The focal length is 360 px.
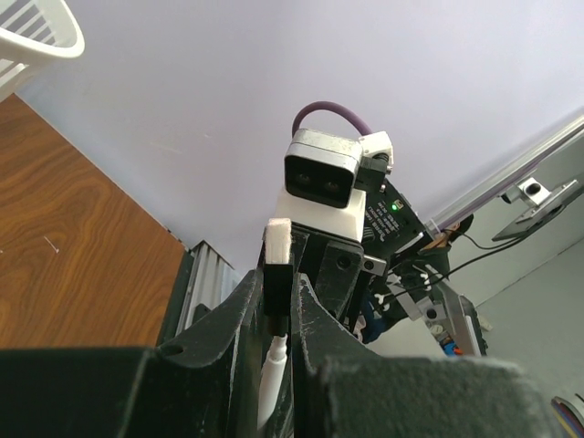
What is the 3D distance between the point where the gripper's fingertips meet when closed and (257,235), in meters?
0.631

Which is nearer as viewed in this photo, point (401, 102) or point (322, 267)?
point (322, 267)

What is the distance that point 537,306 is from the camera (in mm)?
2720

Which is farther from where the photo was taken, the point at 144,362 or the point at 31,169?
the point at 31,169

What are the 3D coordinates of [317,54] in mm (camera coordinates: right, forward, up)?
(34, 622, 295)

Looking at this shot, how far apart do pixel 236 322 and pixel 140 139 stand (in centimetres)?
65.8

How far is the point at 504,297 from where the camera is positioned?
2.901 metres

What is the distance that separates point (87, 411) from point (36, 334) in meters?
0.403

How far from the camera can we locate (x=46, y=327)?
355 mm

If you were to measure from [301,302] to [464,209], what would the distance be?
75.5 cm

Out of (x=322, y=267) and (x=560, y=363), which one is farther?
(x=560, y=363)

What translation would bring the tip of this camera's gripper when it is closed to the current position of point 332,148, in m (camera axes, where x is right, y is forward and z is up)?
(0.028, 0.054, 0.066)

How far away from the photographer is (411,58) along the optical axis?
2.101 ft

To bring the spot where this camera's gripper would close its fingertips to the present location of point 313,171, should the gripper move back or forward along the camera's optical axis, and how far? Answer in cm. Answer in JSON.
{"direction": "forward", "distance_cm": 5.7}

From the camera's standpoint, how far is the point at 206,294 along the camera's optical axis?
0.649 m

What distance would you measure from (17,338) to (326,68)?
581 mm

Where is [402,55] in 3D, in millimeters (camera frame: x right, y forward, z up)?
(189, 636, 300)

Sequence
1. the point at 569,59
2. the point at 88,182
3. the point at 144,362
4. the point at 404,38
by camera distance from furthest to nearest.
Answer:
the point at 569,59 > the point at 404,38 > the point at 88,182 > the point at 144,362

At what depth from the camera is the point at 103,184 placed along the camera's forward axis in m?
0.597

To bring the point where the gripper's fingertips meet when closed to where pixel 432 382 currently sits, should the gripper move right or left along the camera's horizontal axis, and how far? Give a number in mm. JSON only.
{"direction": "right", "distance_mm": 20}

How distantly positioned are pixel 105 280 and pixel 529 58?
32.07 inches

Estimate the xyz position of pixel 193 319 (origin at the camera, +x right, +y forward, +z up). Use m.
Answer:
(-0.165, 0.565, -0.156)

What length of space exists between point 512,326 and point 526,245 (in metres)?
0.647

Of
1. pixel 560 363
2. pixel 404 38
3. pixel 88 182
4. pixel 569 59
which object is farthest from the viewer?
pixel 560 363

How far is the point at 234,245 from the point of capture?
2.557ft

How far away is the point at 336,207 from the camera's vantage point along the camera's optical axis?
0.738ft

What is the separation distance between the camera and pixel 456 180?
2.497ft
